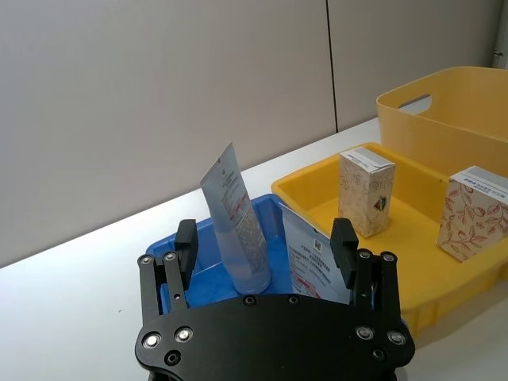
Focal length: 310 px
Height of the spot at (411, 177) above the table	2.0 inches
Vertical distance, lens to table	11.7 inches
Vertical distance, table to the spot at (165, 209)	0.0 inches
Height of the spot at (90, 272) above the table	0.0 inches
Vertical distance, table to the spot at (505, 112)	2.4 inches
